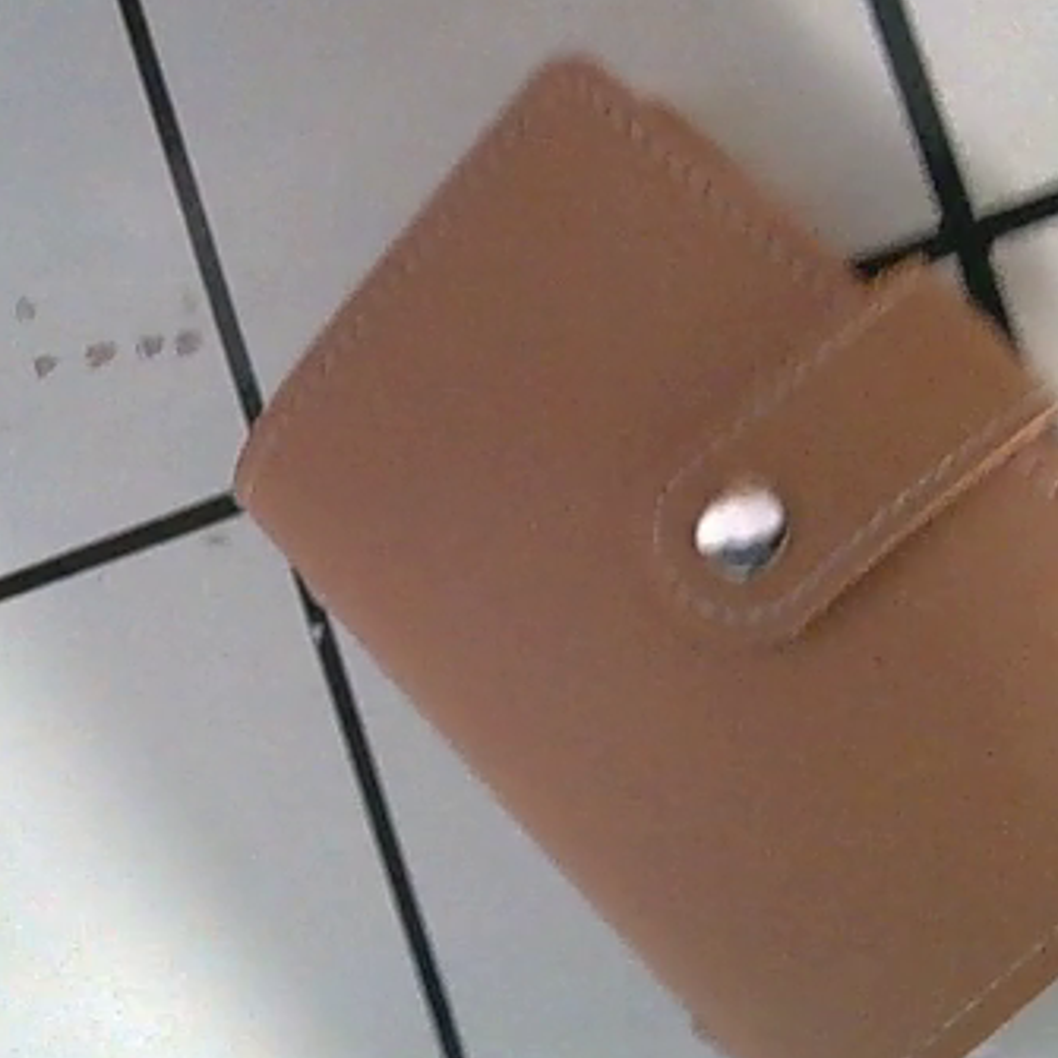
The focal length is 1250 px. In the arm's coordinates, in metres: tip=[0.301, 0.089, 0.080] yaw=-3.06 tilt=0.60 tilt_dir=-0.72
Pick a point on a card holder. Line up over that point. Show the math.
Card holder: at (791, 598)
Going straight down, the gripper lands at: (710, 768)
Error right in the image ~ 0.010 m
Error up in the image ~ 0.020 m
Image right, in the arm's axes = (cos(yaw), sin(yaw)) = (cos(-3.06), sin(-3.06)) = (-0.997, -0.082)
Image up, in the arm's axes = (-sin(yaw), cos(yaw)) = (0.082, -0.997)
Move = error right * image right + error up * image up = 0.010 * (-0.997, -0.082) + 0.020 * (0.082, -0.997) = (-0.008, -0.021) m
Goal = tip + move = (0.301, 0.089) + (-0.008, -0.021) = (0.293, 0.068) m
Length of the move = sqrt((-0.008)**2 + (-0.021)**2) = 0.022 m
Lined up before the move (within 0.02 m)? 0.022 >= 0.02, so no
